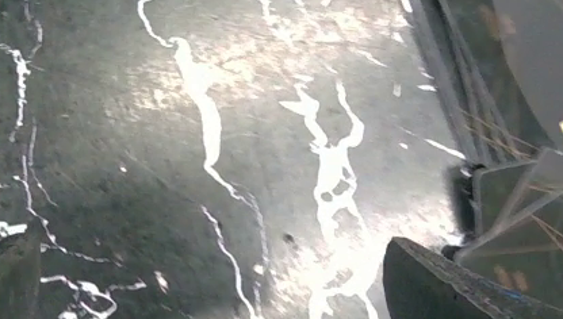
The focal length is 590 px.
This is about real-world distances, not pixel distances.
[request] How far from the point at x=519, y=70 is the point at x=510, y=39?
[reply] Roughly 0.5 inches
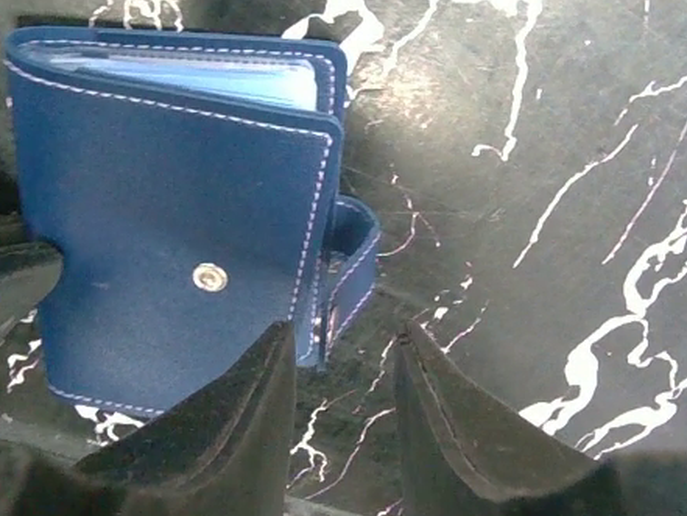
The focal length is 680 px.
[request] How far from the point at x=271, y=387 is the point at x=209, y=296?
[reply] Roughly 2.9 inches
